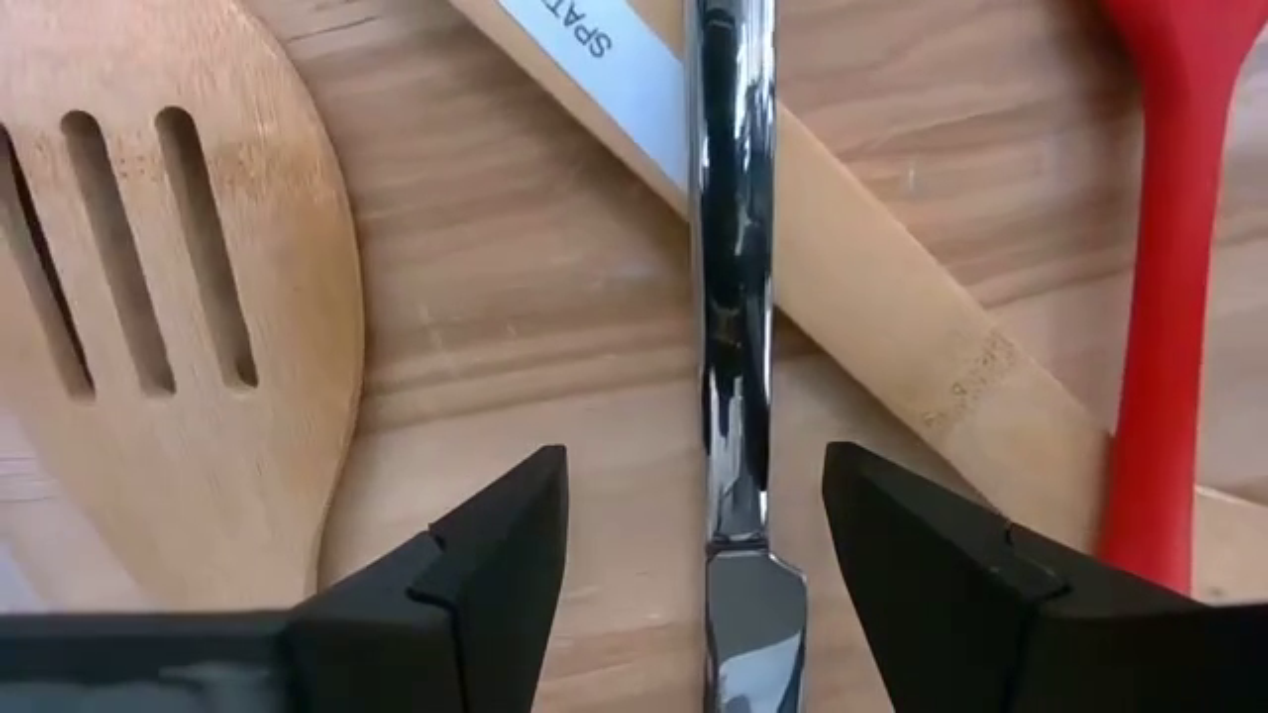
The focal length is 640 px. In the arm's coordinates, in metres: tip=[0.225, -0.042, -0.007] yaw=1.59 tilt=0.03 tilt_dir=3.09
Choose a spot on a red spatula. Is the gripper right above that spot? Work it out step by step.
Red spatula: at (1191, 36)
Spot straight below the gripper: (704, 467)
Error right in the picture ≈ 0.066 m
Error up in the picture ≈ 0.067 m
Picture right, in the arm's axes = (cos(yaw), sin(yaw)) = (cos(1.59), sin(1.59)) = (-0.019, 1.000)
Picture up, in the arm's axes = (-sin(yaw), cos(yaw)) = (-1.000, -0.019)
Move = error right × picture right + error up × picture up = 0.066 × (-0.019, 1.000) + 0.067 × (-1.000, -0.019) = (-0.068, 0.065) m
Goal = tip + move = (0.225, -0.042) + (-0.068, 0.065) = (0.157, 0.023) m
Length of the move = √((-0.068)² + 0.065²) = 0.094 m
Lined up (within 0.02 m)? 0.094 ≥ 0.02, so no
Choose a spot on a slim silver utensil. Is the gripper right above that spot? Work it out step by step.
Slim silver utensil: at (755, 587)
Spot straight below the gripper: (704, 467)
Error right in the picture ≈ 0.009 m
Error up in the picture ≈ -0.018 m
Picture right, in the arm's axes = (cos(yaw), sin(yaw)) = (cos(1.59), sin(1.59)) = (-0.019, 1.000)
Picture up, in the arm's axes = (-sin(yaw), cos(yaw)) = (-1.000, -0.019)
Move = error right × picture right + error up × picture up = 0.009 × (-0.019, 1.000) + (-0.018) × (-1.000, -0.019) = (0.018, 0.009) m
Goal = tip + move = (0.225, -0.042) + (0.018, 0.009) = (0.243, -0.033) m
Length of the move = √(0.018² + 0.009²) = 0.02012 m
Lined up (within 0.02 m)? 0.02012 ≥ 0.02, so no
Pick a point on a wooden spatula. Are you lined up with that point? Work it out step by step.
Wooden spatula: at (183, 333)
Spot straight below the gripper: (704, 467)
Error right in the picture ≈ -0.081 m
Error up in the picture ≈ 0.026 m
Picture right, in the arm's axes = (cos(yaw), sin(yaw)) = (cos(1.59), sin(1.59)) = (-0.019, 1.000)
Picture up, in the arm's axes = (-sin(yaw), cos(yaw)) = (-1.000, -0.019)
Move = error right × picture right + error up × picture up = -0.081 × (-0.019, 1.000) + 0.026 × (-1.000, -0.019) = (-0.024, -0.081) m
Goal = tip + move = (0.225, -0.042) + (-0.024, -0.081) = (0.201, -0.123) m
Length of the move = √((-0.024)² + (-0.081)²) = 0.084 m
Lined up (within 0.02 m)? 0.084 ≥ 0.02, so no
